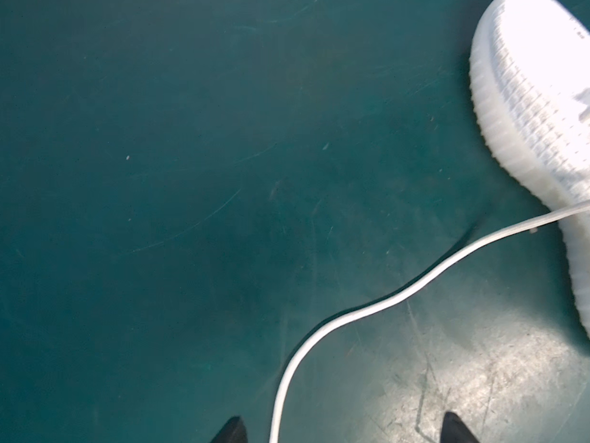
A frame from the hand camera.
Is the spot at 376,17 farther from the camera than the spot at 513,123, or is it the other way around? Use a full sentence.
Answer: Comparing how far the spot at 376,17 and the spot at 513,123 are from the camera, the farther is the spot at 376,17.
what is distance of the spot at 279,187 to the camera
Roughly is fine. Use a full sentence.
Answer: The spot at 279,187 appears at a camera distance of 8 inches.
Find the distance between the spot at 332,190 and the spot at 513,123. Roughly is fine. Use a full sentence.
Answer: In the real scene, the spot at 332,190 and the spot at 513,123 are separated by 5 inches, point to point.
